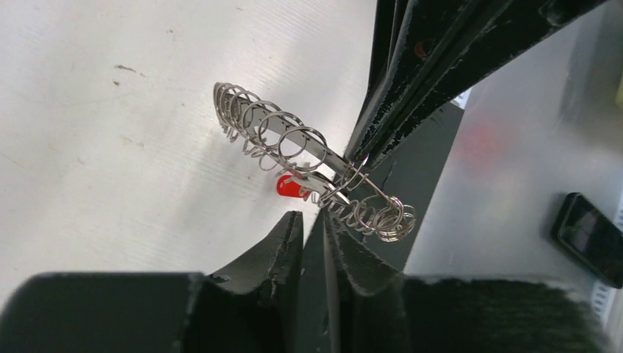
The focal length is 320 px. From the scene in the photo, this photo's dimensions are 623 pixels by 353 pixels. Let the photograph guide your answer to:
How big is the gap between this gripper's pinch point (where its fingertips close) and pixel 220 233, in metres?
0.177

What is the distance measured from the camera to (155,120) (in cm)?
28.3

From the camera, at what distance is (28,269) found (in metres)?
0.254

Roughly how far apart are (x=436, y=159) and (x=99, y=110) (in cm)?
35.9

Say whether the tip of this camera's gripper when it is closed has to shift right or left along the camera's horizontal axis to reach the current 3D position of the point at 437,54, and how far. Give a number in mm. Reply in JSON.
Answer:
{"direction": "right", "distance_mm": 31}

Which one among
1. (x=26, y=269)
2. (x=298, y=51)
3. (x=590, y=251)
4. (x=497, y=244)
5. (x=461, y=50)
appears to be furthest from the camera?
(x=590, y=251)

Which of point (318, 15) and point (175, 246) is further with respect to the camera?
point (318, 15)

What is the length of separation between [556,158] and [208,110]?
492 mm

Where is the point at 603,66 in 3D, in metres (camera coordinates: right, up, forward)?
(0.454, 0.179, 0.497)

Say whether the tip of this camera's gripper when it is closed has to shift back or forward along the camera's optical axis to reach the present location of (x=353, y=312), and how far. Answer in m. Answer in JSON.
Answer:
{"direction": "back", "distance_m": 0.103}

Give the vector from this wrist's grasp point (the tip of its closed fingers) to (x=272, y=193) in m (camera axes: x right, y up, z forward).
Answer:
(-0.042, 0.005, 0.165)

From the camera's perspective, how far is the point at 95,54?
0.883 ft

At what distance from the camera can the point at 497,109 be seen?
43.2 cm

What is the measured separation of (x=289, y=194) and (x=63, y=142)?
198 millimetres

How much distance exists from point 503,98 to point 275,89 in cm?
32.1

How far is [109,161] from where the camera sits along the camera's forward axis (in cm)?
27.2

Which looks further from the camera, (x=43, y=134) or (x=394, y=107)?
(x=43, y=134)

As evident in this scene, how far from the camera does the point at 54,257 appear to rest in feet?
0.851

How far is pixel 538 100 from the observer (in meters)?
0.456

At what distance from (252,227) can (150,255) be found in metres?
0.092

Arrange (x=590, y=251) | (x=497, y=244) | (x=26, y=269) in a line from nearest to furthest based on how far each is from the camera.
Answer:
1. (x=26, y=269)
2. (x=497, y=244)
3. (x=590, y=251)

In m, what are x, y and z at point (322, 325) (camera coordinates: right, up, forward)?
(0.007, -0.151, 0.330)

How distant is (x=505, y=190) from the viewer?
438mm

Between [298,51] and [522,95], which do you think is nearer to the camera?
[298,51]

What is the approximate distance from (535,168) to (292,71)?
0.378 meters

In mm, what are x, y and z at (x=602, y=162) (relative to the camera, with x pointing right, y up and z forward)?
(458, 28, 502)

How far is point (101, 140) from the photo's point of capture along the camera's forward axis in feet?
0.887
